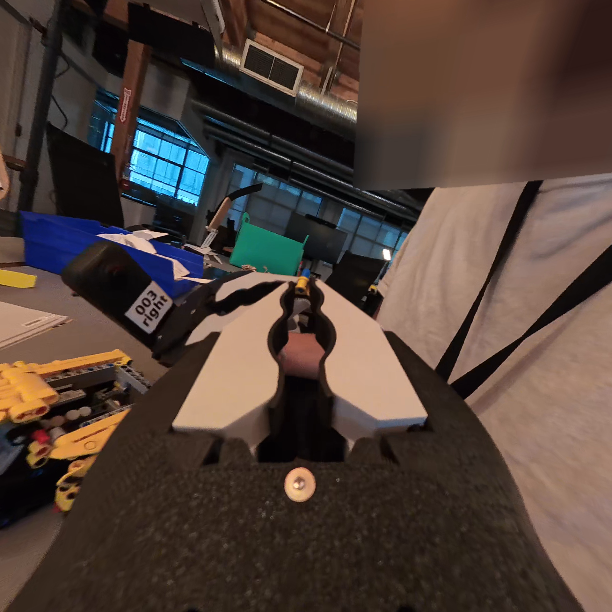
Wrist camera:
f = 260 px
In this photo, of the point at (363,415) and the point at (321,318), the one closer to the camera is the point at (363,415).
Relative to the camera, the point at (58,209) sits at a depth of 1084 millimetres.
Along the camera's viewing axis, the point at (506,368) is 220 millimetres out.
